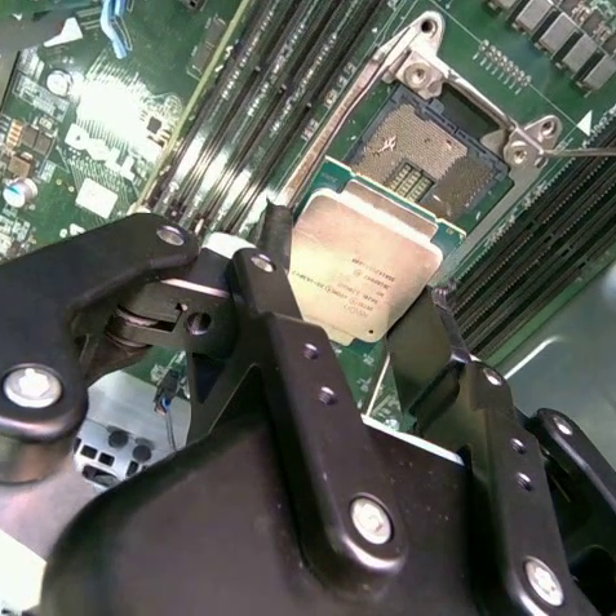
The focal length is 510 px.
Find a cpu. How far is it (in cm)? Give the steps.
Pixel: (367, 261)
Edges: (294, 227), (417, 295)
Size in pixels = sqrt((417 - 294)**2 + (295 - 227)**2) = 141 px
Physical size ~ 4.1 cm
Depth = focal length * physical size / size in pixels = 510 * 4.1 / 141 = 14.8 cm
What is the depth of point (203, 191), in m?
0.189
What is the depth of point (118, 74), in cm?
17.1
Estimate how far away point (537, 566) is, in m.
0.069
